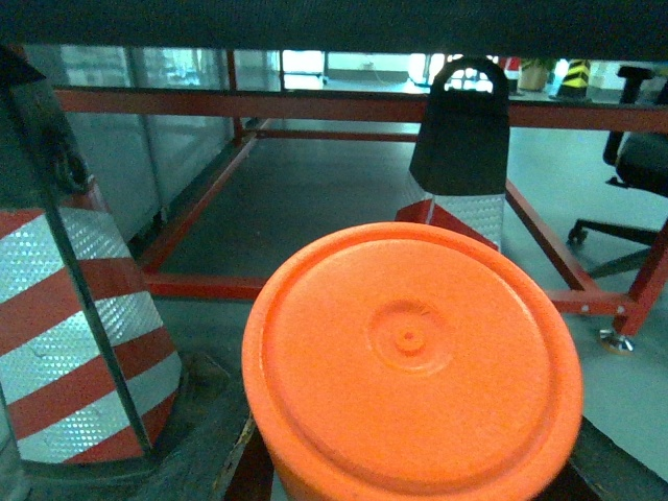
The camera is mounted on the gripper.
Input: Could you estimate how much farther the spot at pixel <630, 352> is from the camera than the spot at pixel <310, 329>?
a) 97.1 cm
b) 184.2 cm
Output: a
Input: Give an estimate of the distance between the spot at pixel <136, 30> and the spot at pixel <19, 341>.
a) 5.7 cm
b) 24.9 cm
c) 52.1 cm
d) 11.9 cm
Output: c
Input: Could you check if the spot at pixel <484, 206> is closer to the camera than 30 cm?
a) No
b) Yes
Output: a
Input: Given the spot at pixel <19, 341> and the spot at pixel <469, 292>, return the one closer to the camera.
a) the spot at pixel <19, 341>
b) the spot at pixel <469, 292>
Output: b
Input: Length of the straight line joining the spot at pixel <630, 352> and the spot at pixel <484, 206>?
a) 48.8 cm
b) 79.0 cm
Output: b
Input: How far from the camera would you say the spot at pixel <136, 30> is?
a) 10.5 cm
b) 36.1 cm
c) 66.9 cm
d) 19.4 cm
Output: d
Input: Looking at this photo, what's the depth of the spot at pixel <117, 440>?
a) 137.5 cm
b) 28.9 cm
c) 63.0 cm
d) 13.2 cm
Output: c
